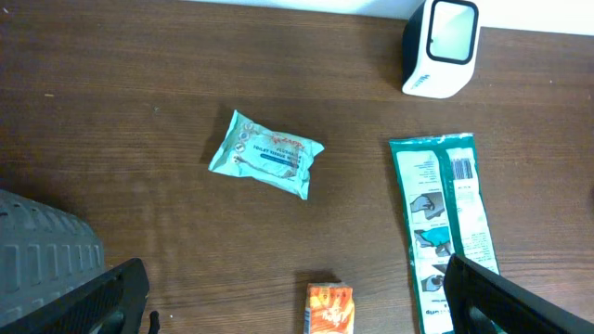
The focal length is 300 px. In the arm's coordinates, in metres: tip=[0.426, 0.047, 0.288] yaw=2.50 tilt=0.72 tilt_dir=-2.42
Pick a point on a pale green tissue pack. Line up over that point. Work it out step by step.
Pale green tissue pack: pixel (269, 156)
Spot straight below the gripper: (256, 249)
Gap right in the picture ~ 0.010 m
Gap up in the picture ~ 0.111 m
Picture right, in the arm's axes = (cos(yaw), sin(yaw)) = (cos(2.50), sin(2.50)) = (-0.801, 0.598)
Picture up, in the arm's axes = (-sin(yaw), cos(yaw)) = (-0.598, -0.801)
Move = gap right * picture right + gap up * picture up = 0.010 * (-0.801, 0.598) + 0.111 * (-0.598, -0.801) = (-0.074, -0.083) m
Target = tip + move = (0.426, 0.047) + (-0.074, -0.083) = (0.352, -0.036) m
Length of the move = sqrt((-0.074)**2 + (-0.083)**2) = 0.111 m
Lined up already (within 0.02 m)? 0.111 >= 0.02, so no
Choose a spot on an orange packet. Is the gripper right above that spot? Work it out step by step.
Orange packet: pixel (329, 304)
Spot straight below the gripper: (256, 249)
Gap right in the picture ~ 0.087 m
Gap up in the picture ~ -0.063 m
Picture right, in the arm's axes = (cos(yaw), sin(yaw)) = (cos(2.50), sin(2.50)) = (-0.801, 0.598)
Picture up, in the arm's axes = (-sin(yaw), cos(yaw)) = (-0.598, -0.801)
Move = gap right * picture right + gap up * picture up = 0.087 * (-0.801, 0.598) + (-0.063) * (-0.598, -0.801) = (-0.032, 0.102) m
Target = tip + move = (0.426, 0.047) + (-0.032, 0.102) = (0.394, 0.149) m
Length of the move = sqrt((-0.032)**2 + 0.102**2) = 0.107 m
Lined up (within 0.02 m)? 0.107 >= 0.02, so no
